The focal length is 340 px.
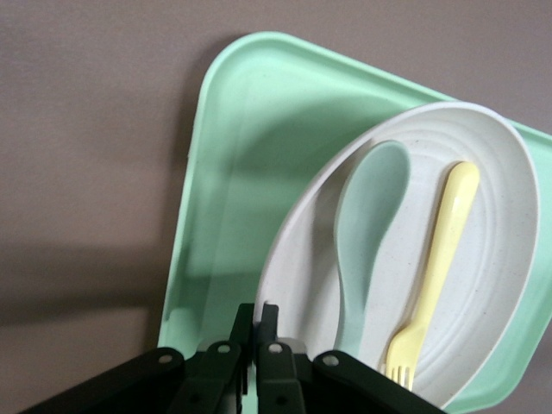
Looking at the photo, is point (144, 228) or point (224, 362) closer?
point (224, 362)

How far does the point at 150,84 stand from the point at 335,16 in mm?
97

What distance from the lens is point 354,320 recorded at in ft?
0.597

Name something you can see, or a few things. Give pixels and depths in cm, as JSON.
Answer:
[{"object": "plate", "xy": [500, 260], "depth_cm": 22.4}, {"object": "tray", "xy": [225, 198], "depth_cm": 16.7}]

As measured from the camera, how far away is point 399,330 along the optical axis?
21.3cm

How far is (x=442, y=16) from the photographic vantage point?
18.9cm

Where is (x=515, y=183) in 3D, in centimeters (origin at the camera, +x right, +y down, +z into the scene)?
(14.3, -1.7, 20.0)

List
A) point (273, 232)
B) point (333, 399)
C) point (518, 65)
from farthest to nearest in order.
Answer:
point (518, 65), point (273, 232), point (333, 399)

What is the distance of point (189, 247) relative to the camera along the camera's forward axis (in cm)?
16.7

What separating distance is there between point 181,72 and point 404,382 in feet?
0.738

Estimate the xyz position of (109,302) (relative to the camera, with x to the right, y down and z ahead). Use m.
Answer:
(-0.085, 0.046, 0.167)

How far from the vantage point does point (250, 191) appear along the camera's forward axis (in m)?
0.172

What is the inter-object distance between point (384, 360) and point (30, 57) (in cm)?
24.1

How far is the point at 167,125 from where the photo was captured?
0.152 m

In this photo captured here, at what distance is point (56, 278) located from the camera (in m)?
0.154

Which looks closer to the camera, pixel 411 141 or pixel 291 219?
pixel 291 219

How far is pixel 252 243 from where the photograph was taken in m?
0.181
